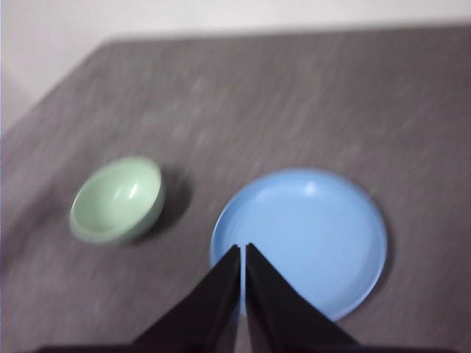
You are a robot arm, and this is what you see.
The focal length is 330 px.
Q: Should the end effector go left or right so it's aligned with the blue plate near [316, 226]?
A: Right.
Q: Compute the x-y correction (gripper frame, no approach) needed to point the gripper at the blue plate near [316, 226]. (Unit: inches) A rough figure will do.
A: Right: 4 in; down: 5 in.
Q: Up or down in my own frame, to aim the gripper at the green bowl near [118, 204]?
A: Down.
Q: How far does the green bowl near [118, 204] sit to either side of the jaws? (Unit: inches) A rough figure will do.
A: Left: 8 in.
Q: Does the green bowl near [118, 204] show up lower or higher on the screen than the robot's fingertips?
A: Higher.
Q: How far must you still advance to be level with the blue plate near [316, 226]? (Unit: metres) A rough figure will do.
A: About 0.26 m.
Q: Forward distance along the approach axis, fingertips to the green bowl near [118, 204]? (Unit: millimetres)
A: About 364 mm.
